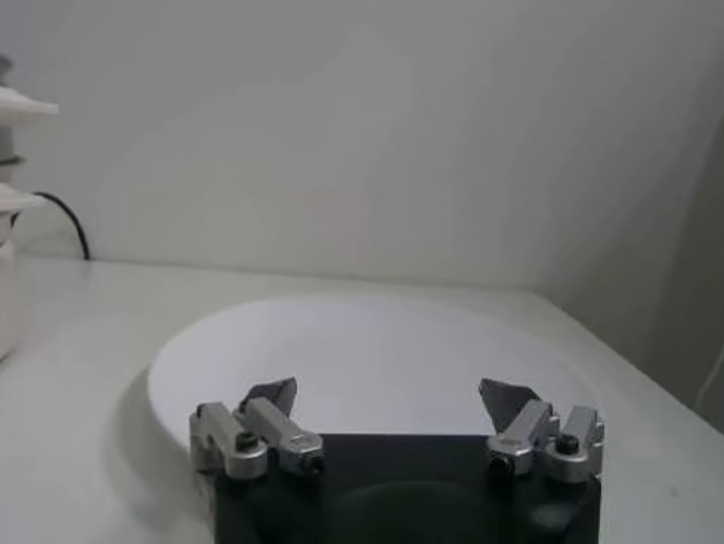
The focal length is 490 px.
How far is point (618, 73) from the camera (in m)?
0.625
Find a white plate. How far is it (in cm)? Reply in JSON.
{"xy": [389, 355], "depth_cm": 42.7}
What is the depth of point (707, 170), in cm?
66.5
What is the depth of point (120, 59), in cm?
59.3
